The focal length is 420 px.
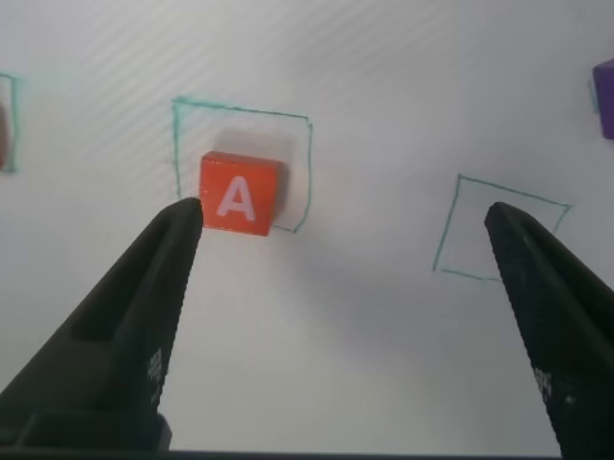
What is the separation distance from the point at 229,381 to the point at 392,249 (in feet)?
0.36

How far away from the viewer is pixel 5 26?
161mm

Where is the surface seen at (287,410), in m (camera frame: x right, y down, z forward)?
(-0.011, 0.098, 0.223)

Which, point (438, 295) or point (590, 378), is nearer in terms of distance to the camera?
point (590, 378)

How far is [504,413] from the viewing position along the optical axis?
22.0 centimetres

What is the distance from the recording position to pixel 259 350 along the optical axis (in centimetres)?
21.0

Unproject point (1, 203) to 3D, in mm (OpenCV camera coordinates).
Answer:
(-137, -12, 187)

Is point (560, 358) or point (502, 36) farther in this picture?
point (502, 36)

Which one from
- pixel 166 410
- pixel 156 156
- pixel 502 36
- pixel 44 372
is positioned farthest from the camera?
pixel 166 410

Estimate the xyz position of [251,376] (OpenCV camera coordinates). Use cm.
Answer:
(-2.9, 7.6, 21.6)

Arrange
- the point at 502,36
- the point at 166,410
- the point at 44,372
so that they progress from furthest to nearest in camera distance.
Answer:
the point at 166,410 → the point at 502,36 → the point at 44,372

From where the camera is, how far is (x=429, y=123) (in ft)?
0.56

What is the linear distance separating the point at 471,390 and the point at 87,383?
0.655 feet

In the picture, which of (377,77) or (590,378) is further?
(377,77)

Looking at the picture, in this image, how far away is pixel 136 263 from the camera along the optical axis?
9.7 centimetres

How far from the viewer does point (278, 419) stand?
0.738 ft

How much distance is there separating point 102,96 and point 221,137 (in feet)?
0.17

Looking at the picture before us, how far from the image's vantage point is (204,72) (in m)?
0.17

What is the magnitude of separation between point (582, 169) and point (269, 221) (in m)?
0.13

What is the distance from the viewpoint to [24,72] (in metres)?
0.17

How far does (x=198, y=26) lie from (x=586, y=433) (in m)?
0.17

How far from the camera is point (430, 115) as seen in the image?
16.8 cm

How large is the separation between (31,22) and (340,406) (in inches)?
8.79
